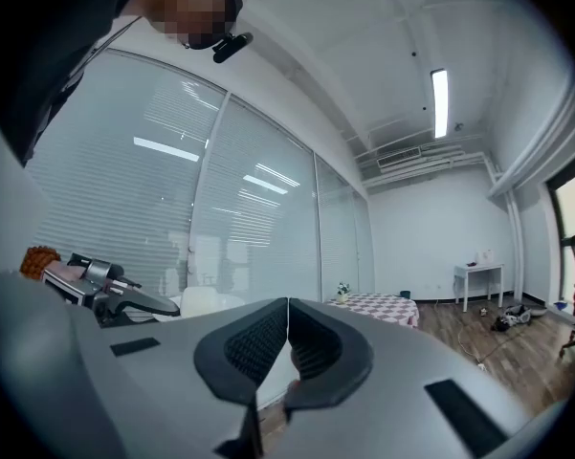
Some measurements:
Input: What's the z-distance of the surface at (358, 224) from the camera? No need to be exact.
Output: Somewhere near 2.3 metres.
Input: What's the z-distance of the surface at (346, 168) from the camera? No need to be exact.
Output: Somewhere near 2.4 metres.
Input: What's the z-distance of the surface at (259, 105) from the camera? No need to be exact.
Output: Somewhere near 1.1 metres.
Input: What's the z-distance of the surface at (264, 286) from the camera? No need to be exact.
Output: Somewhere near 0.9 metres.
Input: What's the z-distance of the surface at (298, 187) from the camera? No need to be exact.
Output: Somewhere near 1.3 metres.
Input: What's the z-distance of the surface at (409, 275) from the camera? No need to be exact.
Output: Somewhere near 2.4 metres.
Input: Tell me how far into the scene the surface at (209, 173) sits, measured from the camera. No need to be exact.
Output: It's about 0.7 metres away.
